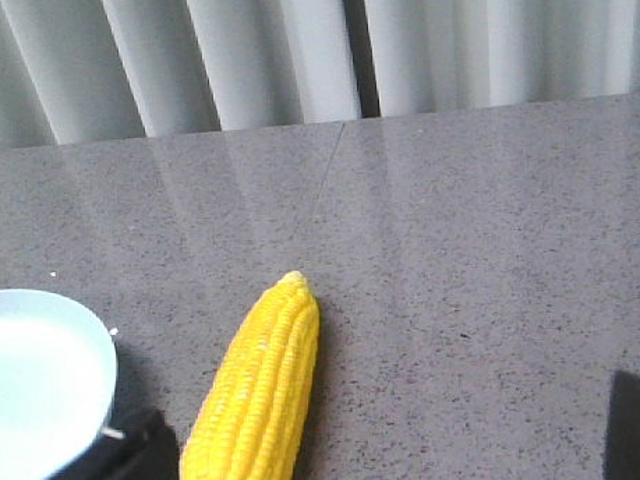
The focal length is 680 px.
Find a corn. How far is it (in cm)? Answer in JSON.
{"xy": [237, 462], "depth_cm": 28.7}
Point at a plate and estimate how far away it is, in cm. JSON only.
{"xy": [29, 367], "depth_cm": 42.5}
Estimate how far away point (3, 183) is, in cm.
69.5
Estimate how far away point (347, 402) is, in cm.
37.3
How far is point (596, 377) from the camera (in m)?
0.36
